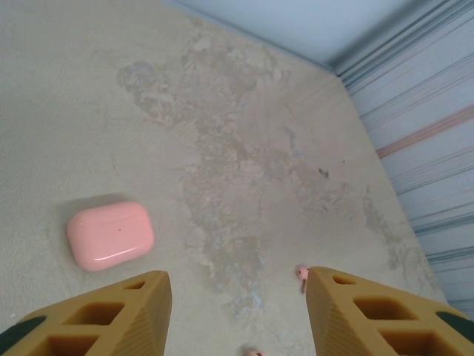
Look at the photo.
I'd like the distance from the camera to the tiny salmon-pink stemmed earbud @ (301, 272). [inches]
About 13.9 in.
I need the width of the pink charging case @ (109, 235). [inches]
Looks like 2.3 in.
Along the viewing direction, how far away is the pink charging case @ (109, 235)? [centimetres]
It's roughly 20.7 cm from the lens.
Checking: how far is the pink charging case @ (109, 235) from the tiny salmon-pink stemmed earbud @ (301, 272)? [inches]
Approximately 9.4 in.
